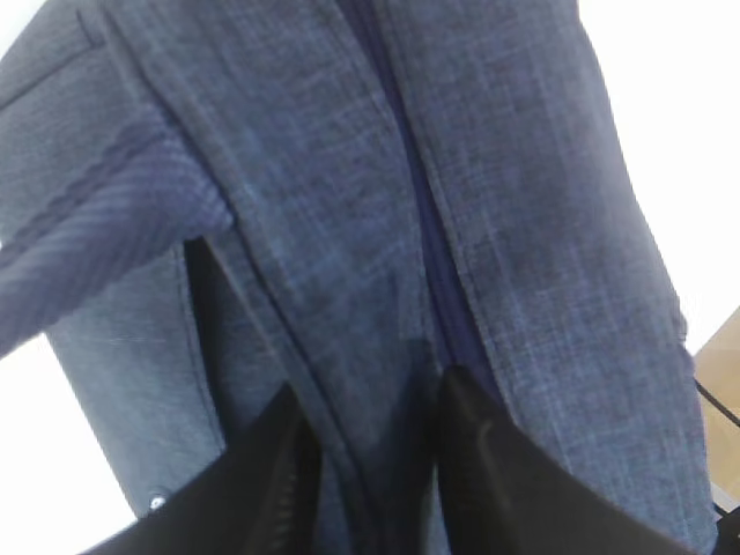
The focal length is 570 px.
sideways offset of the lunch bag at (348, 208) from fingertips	0.6 centimetres left
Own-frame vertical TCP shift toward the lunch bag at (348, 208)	Up
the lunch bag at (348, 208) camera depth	9.7 centimetres
